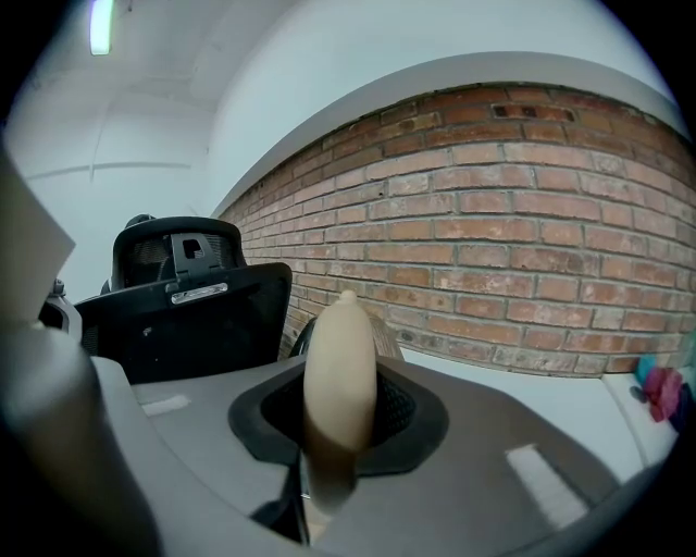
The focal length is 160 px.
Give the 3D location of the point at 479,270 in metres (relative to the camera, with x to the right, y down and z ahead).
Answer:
(0.301, -0.006, 0.312)

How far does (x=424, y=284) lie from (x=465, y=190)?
0.807 feet

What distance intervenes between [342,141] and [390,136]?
184mm

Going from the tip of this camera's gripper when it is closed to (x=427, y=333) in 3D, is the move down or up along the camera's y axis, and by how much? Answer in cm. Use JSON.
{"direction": "down", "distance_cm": 11.0}

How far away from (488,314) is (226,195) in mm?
1423

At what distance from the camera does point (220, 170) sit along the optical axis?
1.031 meters

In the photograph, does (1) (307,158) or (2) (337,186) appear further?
(1) (307,158)

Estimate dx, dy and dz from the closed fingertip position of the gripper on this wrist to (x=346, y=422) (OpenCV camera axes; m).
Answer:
(0.007, 0.013, -0.049)

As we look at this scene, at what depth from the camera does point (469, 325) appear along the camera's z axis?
33.5cm

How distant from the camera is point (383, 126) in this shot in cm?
38.7

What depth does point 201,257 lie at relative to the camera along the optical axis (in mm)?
211

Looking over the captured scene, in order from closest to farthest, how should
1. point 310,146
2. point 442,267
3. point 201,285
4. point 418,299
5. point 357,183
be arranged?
point 201,285
point 442,267
point 418,299
point 357,183
point 310,146

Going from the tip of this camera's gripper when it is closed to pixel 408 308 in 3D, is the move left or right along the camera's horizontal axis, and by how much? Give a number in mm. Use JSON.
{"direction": "right", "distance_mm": 179}

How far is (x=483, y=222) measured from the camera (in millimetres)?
292

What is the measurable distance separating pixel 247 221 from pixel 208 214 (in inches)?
35.61

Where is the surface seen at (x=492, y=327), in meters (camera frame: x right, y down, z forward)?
(0.344, 0.130, 0.301)

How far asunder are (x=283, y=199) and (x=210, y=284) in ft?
2.088

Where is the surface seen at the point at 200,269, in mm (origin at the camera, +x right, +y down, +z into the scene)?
(-219, -5, 202)

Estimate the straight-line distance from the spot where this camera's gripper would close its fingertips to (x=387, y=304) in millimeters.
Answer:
387

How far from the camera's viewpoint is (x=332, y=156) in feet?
1.692

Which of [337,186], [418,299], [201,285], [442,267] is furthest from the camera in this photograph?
[337,186]

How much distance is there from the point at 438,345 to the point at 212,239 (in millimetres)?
610

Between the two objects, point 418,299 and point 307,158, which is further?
point 307,158

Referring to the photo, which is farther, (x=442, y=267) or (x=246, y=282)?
(x=442, y=267)

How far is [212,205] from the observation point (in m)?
1.235

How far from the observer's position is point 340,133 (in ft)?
1.561

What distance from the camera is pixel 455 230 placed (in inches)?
13.14
